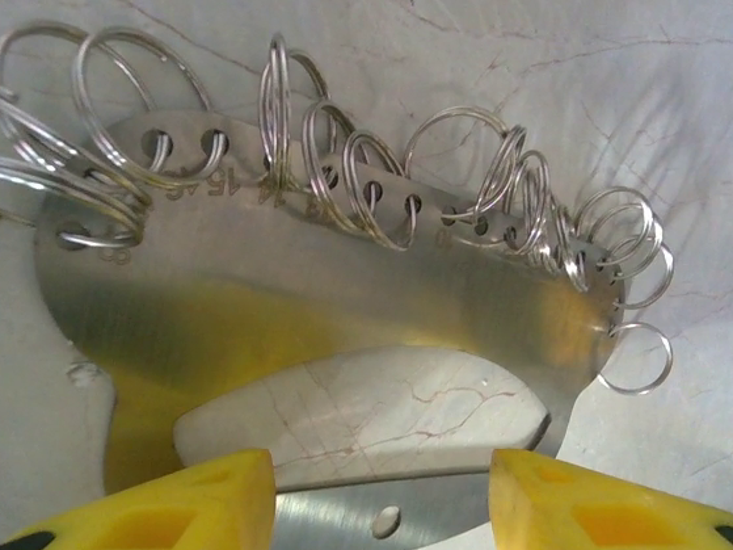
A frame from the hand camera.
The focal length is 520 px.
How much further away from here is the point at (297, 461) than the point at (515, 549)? 0.024 m behind.
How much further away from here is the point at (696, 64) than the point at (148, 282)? 0.086 m behind.
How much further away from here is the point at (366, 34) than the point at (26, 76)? 0.027 m behind.
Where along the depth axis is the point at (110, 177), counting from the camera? Roughly 0.072 m.
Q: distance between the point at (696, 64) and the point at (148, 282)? Around 0.177 m, point to point.
